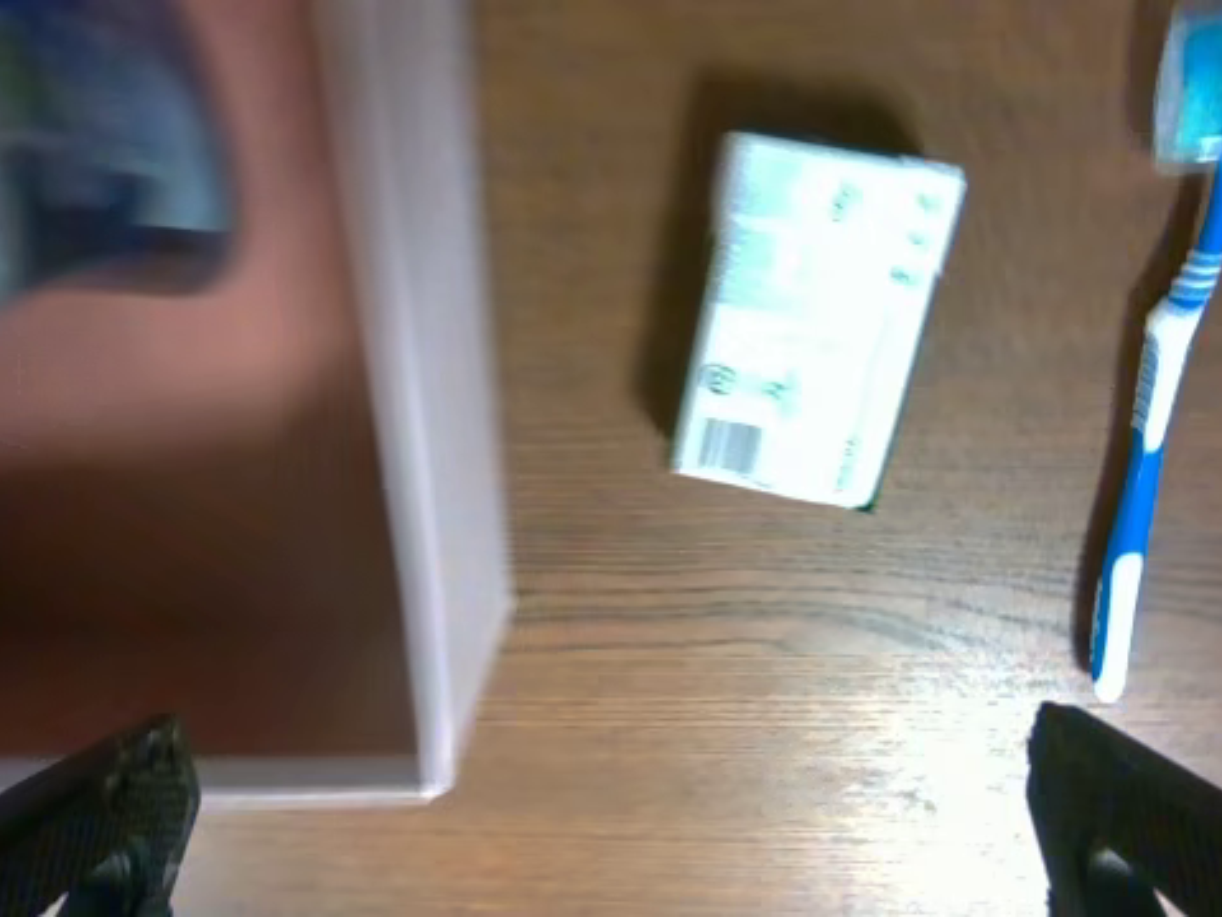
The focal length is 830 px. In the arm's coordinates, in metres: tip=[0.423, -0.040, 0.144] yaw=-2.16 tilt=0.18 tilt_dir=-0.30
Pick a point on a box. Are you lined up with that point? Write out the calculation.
Box: at (833, 215)
Spot straight below the gripper: (620, 440)
Offset right in the picture ≈ 0.051 m
Offset up in the picture ≈ 0.064 m
Picture right, in the arm's axes = (cos(yaw), sin(yaw)) = (cos(-2.16), sin(-2.16)) = (-0.556, -0.831)
Picture up, in the arm's axes = (-sin(yaw), cos(yaw)) = (0.831, -0.556)
Move = offset right * picture right + offset up * picture up = 0.051 * (-0.556, -0.831) + 0.064 * (0.831, -0.556) = (0.025, -0.078) m
Target = tip + move = (0.423, -0.040) + (0.025, -0.078) = (0.448, -0.118) m
Distance to move = sqrt(0.025^2 + (-0.078)^2) = 0.082 m
Lined up (within 0.02 m)? 0.082 >= 0.02, so no
